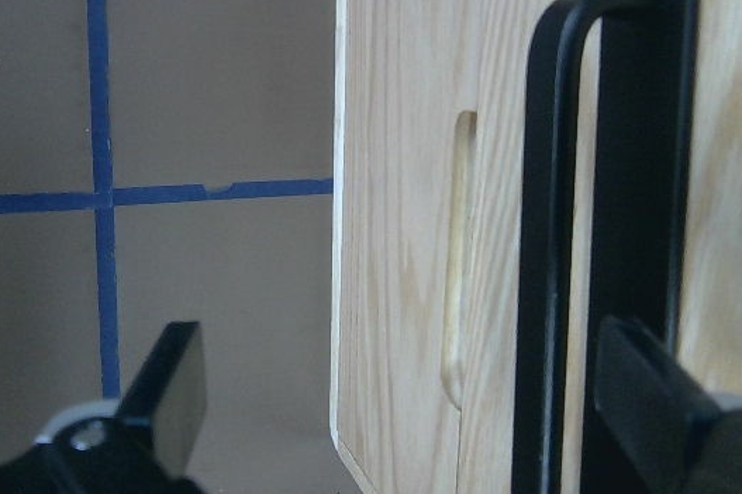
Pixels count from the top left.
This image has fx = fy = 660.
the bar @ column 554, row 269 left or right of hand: right
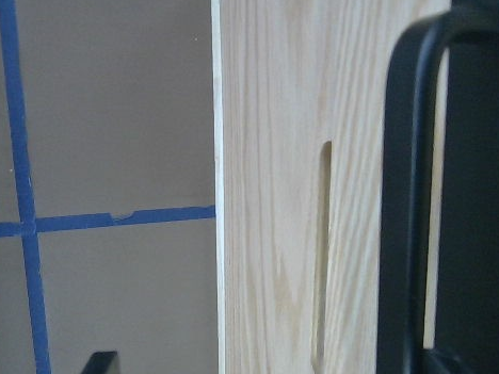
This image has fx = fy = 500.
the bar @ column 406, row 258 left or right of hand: right
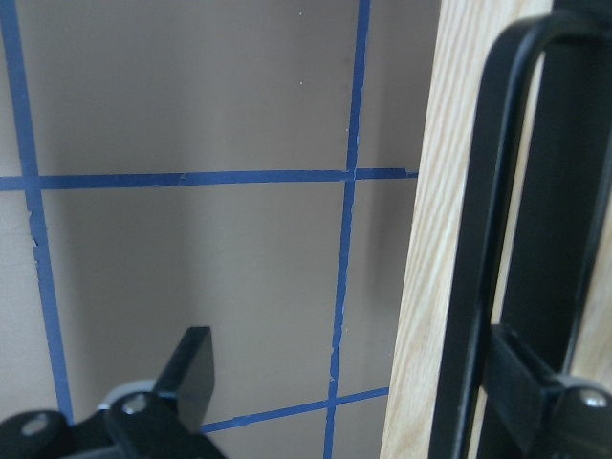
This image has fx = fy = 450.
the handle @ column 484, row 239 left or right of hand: right
